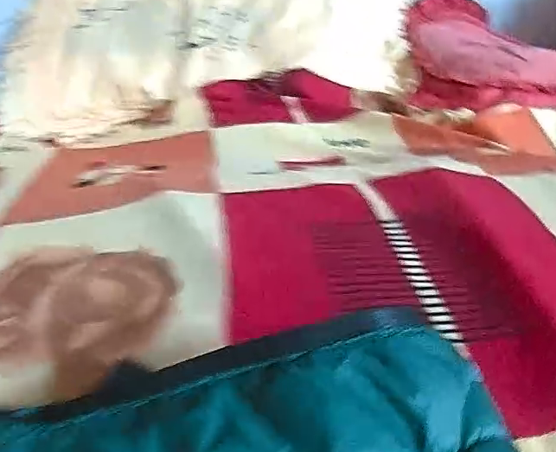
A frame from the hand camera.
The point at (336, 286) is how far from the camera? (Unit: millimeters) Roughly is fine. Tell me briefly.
About 365 mm from the camera.

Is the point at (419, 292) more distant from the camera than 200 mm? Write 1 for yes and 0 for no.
1

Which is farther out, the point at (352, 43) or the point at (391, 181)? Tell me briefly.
Looks like the point at (352, 43).

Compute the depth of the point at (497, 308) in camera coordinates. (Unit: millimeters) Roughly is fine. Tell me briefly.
About 321 mm from the camera.

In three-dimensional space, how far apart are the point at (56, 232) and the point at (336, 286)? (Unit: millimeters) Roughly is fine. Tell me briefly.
approx 298 mm

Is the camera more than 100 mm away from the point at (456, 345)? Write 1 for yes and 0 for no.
1

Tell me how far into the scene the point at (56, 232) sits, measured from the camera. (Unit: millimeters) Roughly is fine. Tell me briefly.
Roughly 506 mm.

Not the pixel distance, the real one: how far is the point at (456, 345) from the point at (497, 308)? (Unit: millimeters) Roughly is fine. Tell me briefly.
Close to 43 mm.

